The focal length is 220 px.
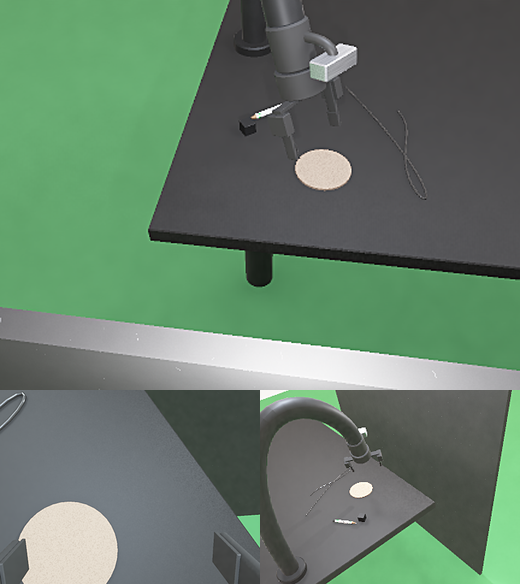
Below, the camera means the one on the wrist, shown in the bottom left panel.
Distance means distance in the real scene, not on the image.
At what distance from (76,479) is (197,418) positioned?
26.45 inches

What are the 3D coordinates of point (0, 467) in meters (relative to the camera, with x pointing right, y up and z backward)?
(-0.130, 0.020, -0.221)

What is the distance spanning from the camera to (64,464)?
0.749 ft

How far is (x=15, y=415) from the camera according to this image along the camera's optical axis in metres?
0.230

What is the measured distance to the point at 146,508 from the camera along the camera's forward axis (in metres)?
0.229

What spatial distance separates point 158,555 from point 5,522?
5.99 inches

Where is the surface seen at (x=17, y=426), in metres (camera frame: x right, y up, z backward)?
(-0.117, 0.064, -0.230)

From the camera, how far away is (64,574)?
0.679 ft

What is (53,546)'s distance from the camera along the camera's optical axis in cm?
21.0

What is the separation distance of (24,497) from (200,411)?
68.0 centimetres

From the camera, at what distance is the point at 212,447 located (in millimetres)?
805

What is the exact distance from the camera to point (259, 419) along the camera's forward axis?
57.0 centimetres

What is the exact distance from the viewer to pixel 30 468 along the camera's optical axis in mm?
224

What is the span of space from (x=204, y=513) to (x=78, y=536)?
0.429 ft

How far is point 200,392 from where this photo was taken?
2.282 feet

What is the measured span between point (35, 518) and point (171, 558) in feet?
0.456

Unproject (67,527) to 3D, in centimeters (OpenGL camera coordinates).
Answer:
(-6.0, -3.9, -21.4)
